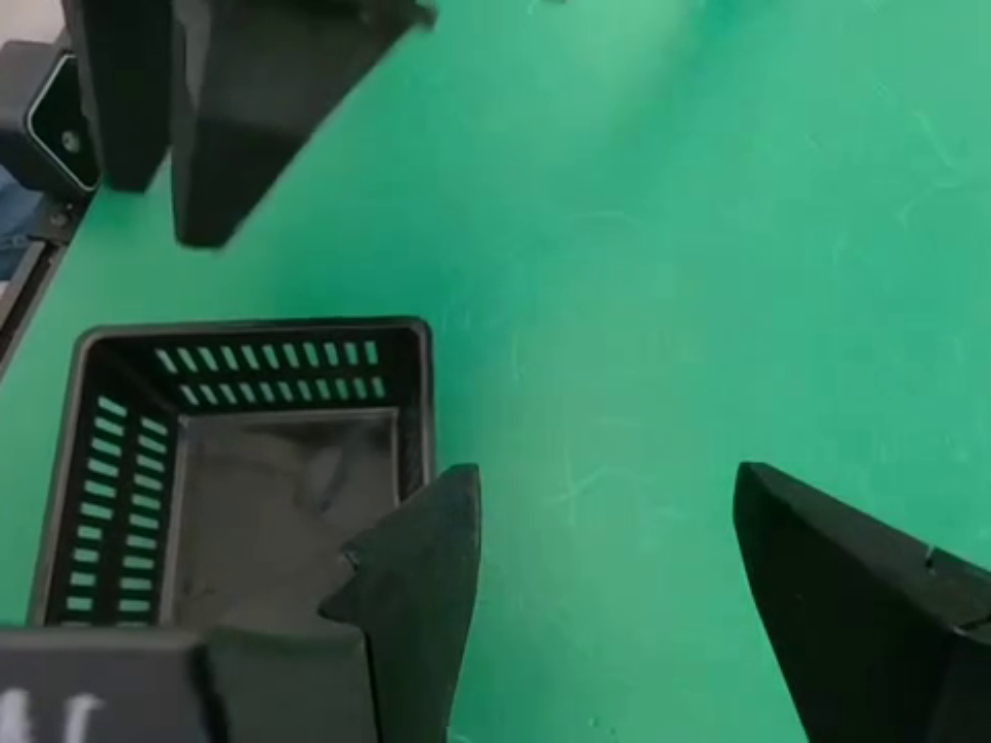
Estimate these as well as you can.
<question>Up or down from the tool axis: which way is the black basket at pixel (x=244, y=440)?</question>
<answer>down</answer>
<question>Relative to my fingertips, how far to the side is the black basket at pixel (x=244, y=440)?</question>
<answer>left 12.7cm</answer>
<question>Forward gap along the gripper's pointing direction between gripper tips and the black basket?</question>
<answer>approx. 13.9cm</answer>
